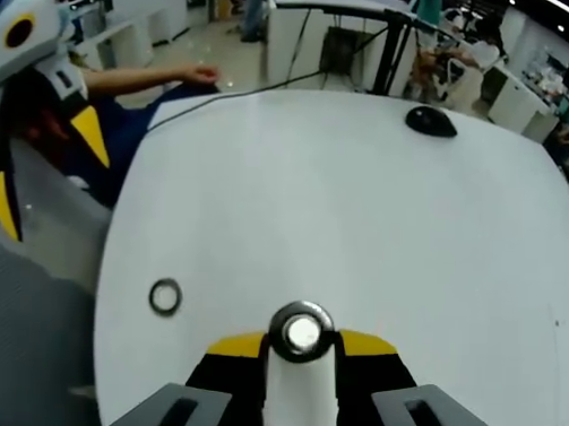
What's the range from the camera to the surface at [217, 45]? -> 2891 millimeters from the camera.
What's the range from the camera to the surface at [215, 40]? -> 3112 millimeters from the camera.
What's the range from the camera to the surface at [165, 129]? -> 320 millimeters from the camera.
What's the range from the camera to the surface at [444, 104]? -> 1491 millimeters from the camera.
What's the range from the camera to the surface at [130, 132]? -> 504 millimeters from the camera.
What's the range from the camera to the surface at [209, 92]? -> 586 millimeters from the camera.
how far away is the surface at [348, 135] from the camera in this shot -> 316 millimeters or so.
